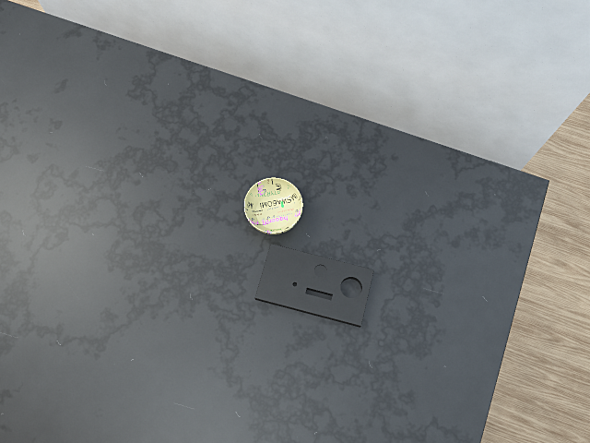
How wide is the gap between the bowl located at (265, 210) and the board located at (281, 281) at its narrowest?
17 mm
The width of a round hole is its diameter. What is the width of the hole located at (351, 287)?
38 mm
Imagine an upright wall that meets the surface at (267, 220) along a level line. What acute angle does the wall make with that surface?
90°
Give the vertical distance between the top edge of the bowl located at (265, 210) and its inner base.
37 mm
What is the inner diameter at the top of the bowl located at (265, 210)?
103 mm
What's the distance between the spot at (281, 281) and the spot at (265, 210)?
140 mm
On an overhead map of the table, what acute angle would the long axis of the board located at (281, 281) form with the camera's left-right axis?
15°
